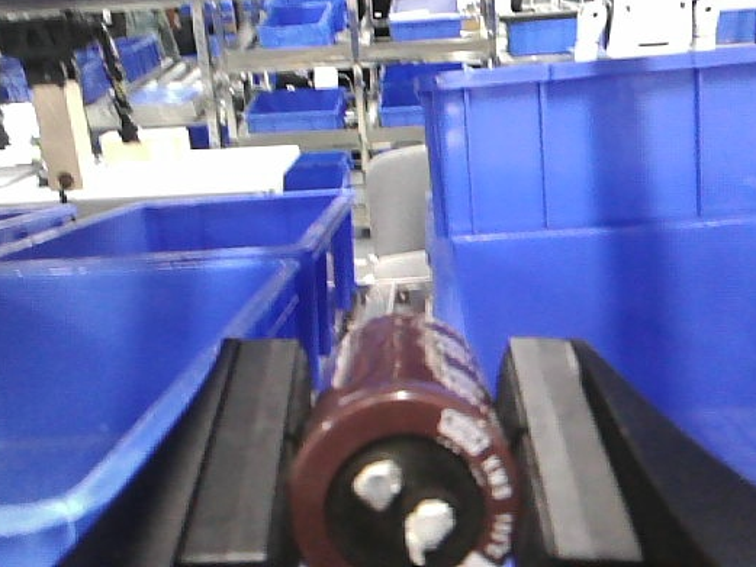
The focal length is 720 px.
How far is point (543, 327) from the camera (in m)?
0.608
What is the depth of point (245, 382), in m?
0.105
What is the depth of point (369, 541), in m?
0.091
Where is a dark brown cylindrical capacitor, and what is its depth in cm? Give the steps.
Position in the image: (402, 453)
Edge pixels: (302, 438), (507, 438)
Size in the image = 507 - 302 = 205 px
Actual size ≈ 2.7 cm
Depth = focal length * actual size / size in the image = 720 * 2.7 / 205 = 9.5 cm
